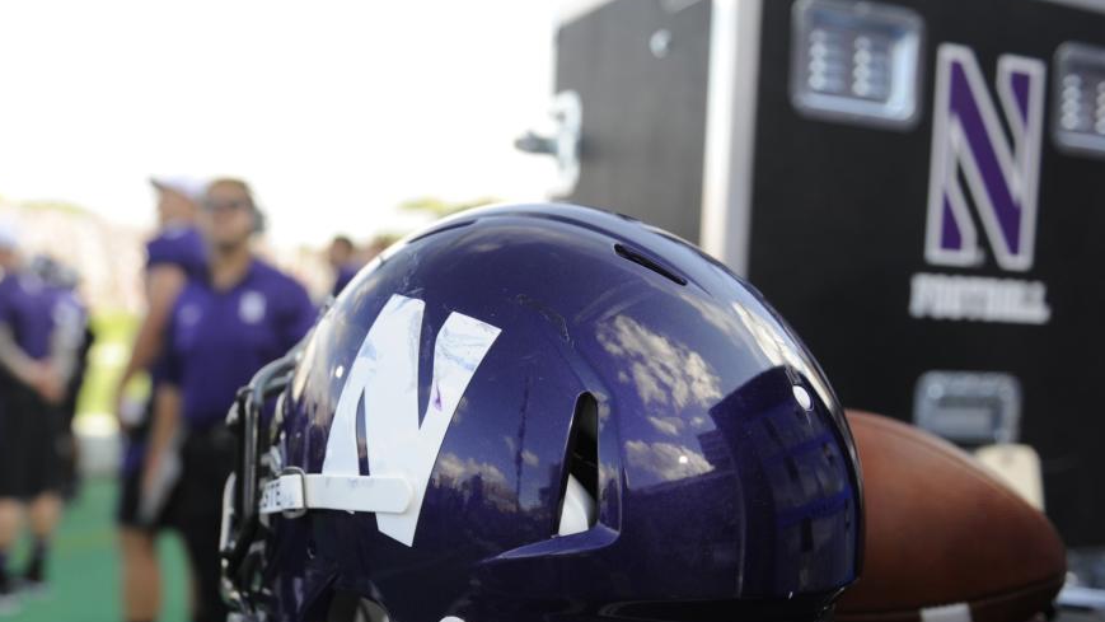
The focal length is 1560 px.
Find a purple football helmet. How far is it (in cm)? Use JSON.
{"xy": [544, 520], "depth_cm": 70.8}
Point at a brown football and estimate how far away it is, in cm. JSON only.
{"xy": [937, 556], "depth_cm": 84.8}
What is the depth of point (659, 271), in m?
0.746
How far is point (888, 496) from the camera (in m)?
0.859
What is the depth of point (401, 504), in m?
0.727
